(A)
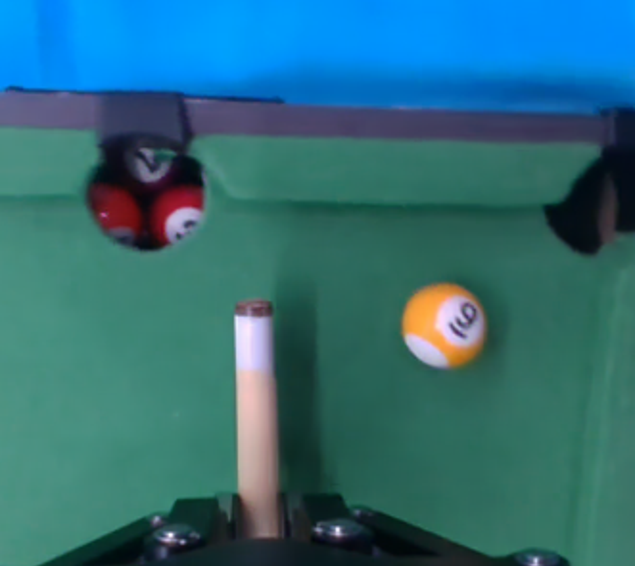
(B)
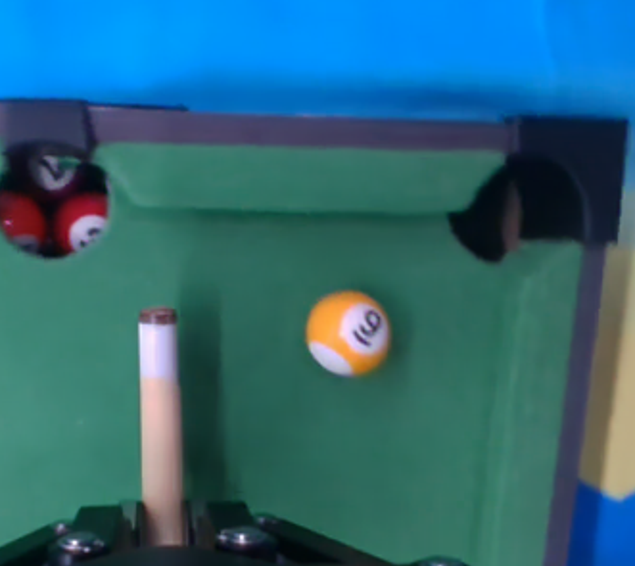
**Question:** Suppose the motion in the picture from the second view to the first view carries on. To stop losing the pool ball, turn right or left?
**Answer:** Right

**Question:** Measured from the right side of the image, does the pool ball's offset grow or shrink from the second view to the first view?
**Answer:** Shrink

